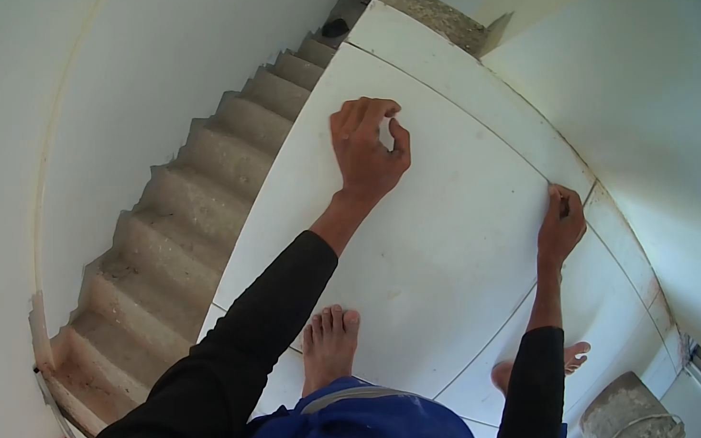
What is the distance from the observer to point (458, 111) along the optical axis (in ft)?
1.312

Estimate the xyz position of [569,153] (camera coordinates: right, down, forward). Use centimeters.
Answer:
(38.5, -12.2, 40.2)

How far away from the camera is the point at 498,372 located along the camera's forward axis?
47.8cm

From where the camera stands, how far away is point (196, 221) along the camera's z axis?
1381 millimetres

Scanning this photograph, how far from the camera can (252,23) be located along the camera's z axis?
1.562m

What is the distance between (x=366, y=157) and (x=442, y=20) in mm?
306

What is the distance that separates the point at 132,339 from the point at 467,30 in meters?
1.729

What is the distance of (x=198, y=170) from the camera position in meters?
1.444

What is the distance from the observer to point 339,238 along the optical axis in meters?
0.358

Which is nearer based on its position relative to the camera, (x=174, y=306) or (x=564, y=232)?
(x=564, y=232)

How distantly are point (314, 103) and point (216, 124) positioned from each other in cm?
147.6

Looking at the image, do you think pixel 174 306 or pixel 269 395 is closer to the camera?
pixel 269 395

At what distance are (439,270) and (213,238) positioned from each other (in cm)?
126.2

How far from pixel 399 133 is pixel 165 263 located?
1.344m

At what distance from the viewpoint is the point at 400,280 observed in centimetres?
46.5

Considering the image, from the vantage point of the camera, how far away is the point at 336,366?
45.9 cm

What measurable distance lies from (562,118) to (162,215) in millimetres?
1621

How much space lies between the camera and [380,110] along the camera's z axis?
329 millimetres

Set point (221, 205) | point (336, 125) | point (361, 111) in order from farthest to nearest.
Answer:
point (221, 205) > point (336, 125) > point (361, 111)

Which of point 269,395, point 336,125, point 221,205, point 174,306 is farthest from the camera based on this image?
point 221,205

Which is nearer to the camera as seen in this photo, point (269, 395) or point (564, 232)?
point (564, 232)

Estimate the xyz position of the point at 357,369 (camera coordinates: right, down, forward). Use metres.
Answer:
(0.017, 0.288, 0.517)

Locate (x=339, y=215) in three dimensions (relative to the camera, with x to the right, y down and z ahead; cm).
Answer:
(-1.4, -0.4, 35.6)
